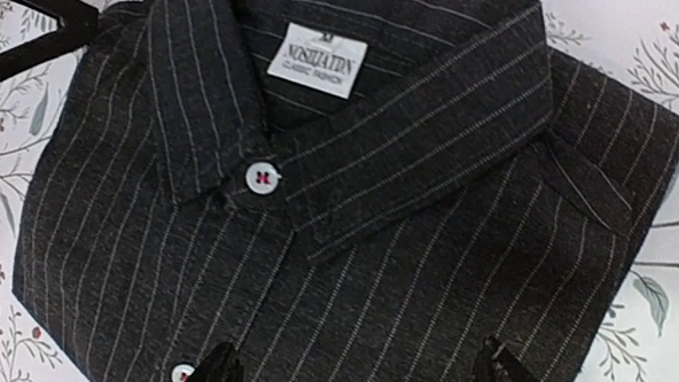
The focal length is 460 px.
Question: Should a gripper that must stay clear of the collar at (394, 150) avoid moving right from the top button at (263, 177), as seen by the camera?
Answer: Yes

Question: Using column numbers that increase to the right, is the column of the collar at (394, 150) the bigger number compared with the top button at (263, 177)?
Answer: Yes

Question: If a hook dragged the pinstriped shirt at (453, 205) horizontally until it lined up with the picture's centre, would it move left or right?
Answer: Left

